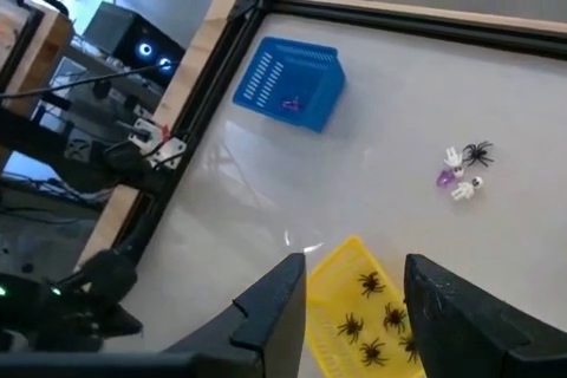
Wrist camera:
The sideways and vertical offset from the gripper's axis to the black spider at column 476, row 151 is 152mm to the right and 31mm down.
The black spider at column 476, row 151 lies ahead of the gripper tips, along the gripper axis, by 320mm.
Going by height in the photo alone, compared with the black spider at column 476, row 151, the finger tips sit lower.
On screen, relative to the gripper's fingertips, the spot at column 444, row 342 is lower.
